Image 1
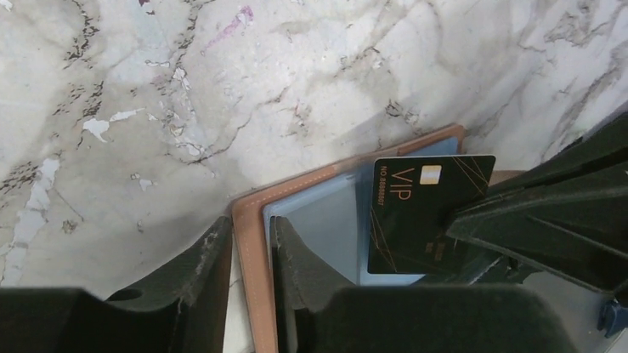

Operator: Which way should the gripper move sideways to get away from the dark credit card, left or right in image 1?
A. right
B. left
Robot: B
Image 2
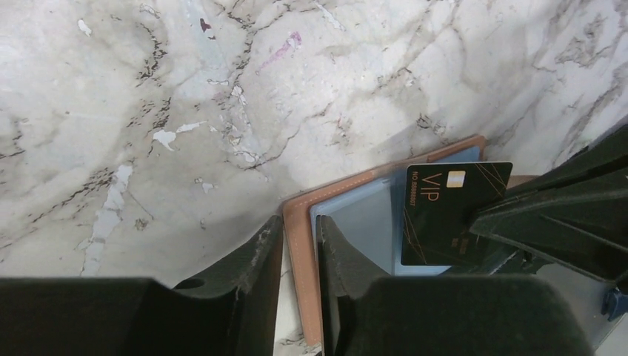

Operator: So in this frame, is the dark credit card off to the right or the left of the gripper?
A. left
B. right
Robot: B
